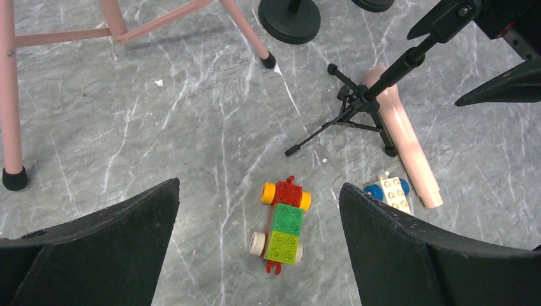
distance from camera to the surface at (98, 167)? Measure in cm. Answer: about 32.9 cm
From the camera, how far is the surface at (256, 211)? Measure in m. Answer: about 0.360 m
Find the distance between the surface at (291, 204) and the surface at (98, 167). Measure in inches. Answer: about 9.4 in
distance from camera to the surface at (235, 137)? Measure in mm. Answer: about 385 mm
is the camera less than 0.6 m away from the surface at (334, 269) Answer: yes
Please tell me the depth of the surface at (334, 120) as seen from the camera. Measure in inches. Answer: about 14.4 in
